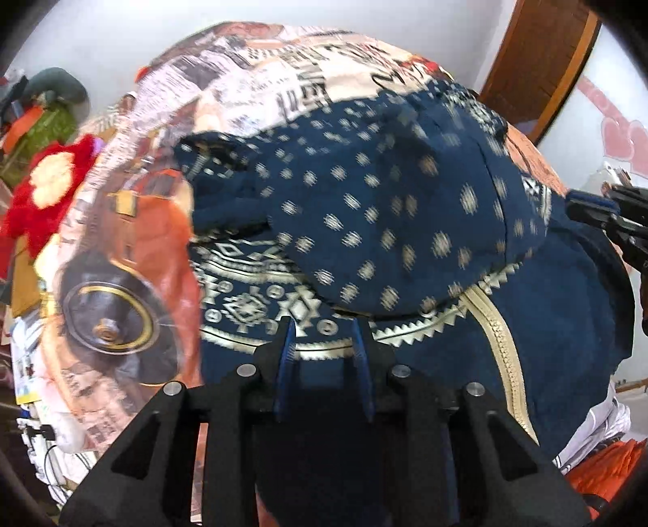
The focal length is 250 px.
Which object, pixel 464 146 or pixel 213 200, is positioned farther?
pixel 213 200

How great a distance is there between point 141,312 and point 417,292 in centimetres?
23.9

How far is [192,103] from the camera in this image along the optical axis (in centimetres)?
30.9

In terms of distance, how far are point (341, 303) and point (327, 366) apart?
46 mm

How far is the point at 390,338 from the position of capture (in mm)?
144

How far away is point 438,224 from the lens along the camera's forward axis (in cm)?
13.1

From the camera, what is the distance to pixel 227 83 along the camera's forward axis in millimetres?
385

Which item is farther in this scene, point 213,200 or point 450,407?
point 213,200

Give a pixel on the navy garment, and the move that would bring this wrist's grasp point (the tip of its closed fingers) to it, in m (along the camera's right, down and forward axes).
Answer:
(385, 211), offset (0.041, -0.068, 0.032)

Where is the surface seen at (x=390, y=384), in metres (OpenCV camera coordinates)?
(0.023, 0.043, 0.077)

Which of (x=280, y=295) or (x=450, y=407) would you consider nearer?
(x=450, y=407)

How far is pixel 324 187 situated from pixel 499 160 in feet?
0.444

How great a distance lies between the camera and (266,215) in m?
0.221

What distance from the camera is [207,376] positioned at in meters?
0.186

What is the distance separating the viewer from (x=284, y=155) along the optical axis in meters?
0.252

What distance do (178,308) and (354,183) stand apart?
20.1cm

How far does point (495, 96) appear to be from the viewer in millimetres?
1425

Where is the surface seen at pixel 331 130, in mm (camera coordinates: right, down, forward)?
(8, -148, 255)
